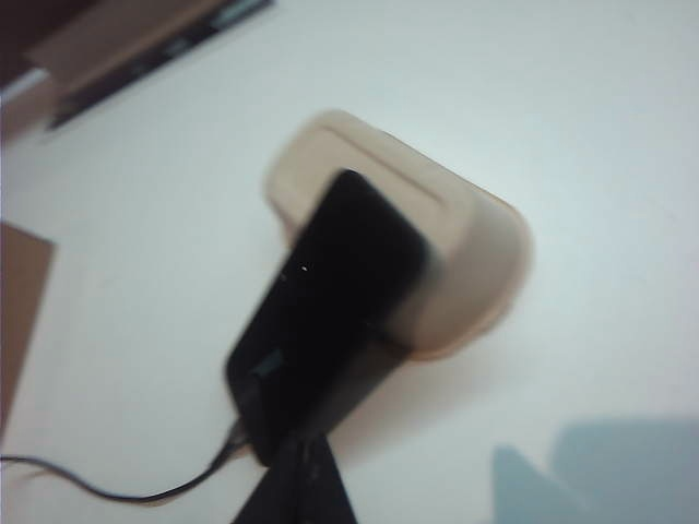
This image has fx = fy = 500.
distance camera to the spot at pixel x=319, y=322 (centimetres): 26.1
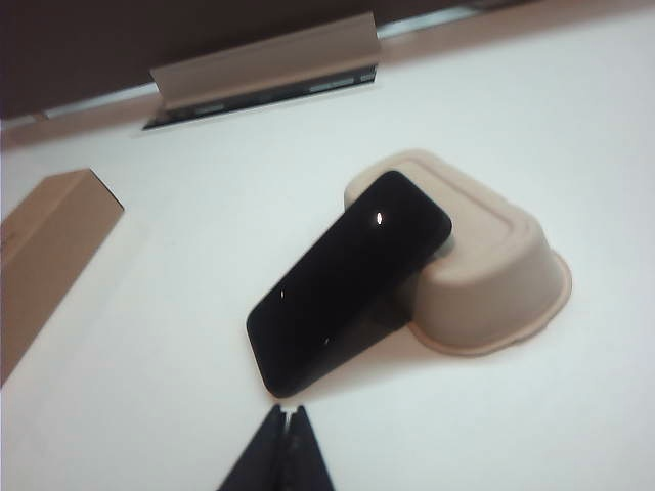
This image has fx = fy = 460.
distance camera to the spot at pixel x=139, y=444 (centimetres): 31.7
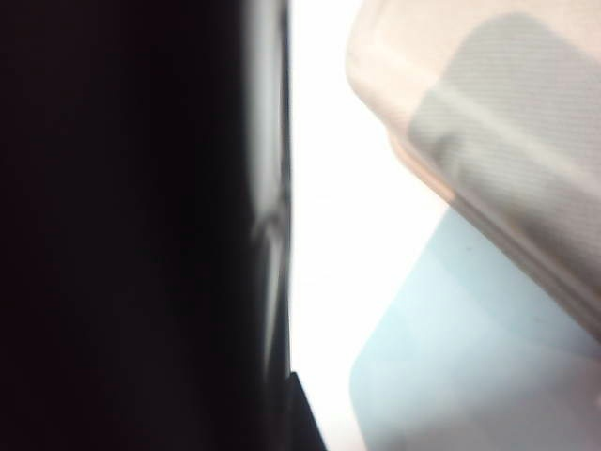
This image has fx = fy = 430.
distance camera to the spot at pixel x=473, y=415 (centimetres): 14.8
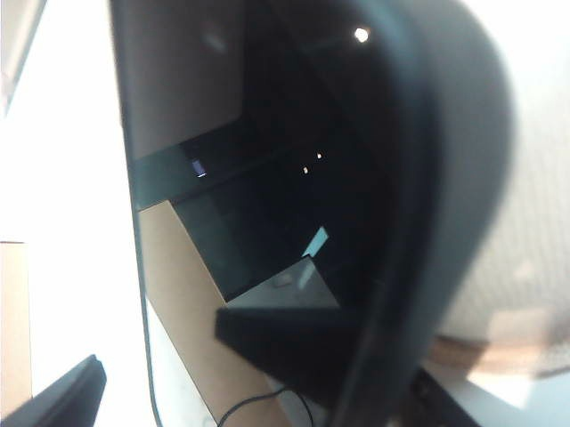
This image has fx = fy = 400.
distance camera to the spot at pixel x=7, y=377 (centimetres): 34.7
